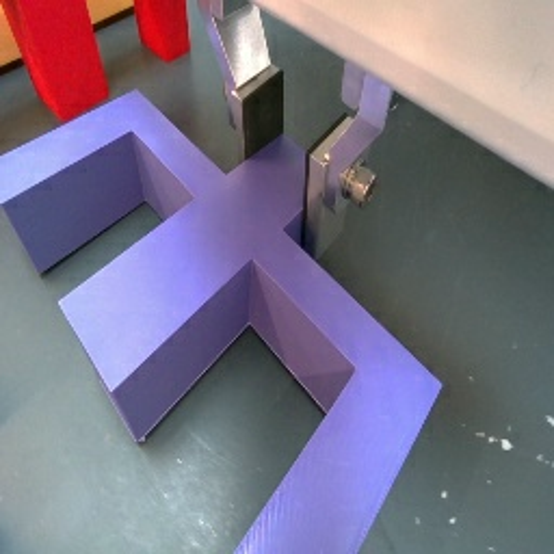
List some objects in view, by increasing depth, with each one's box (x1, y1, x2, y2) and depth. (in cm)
red block: [0, 0, 108, 119], 16.9 cm
red block: [134, 0, 190, 61], 21.0 cm

